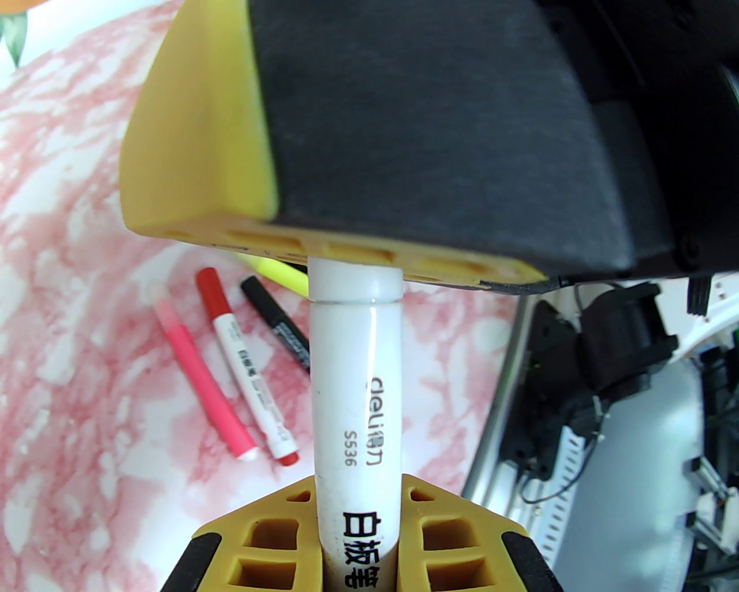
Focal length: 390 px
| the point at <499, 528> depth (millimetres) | 62 |
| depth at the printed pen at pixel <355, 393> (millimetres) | 56 |
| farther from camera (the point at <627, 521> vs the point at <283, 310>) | point at <627, 521> |
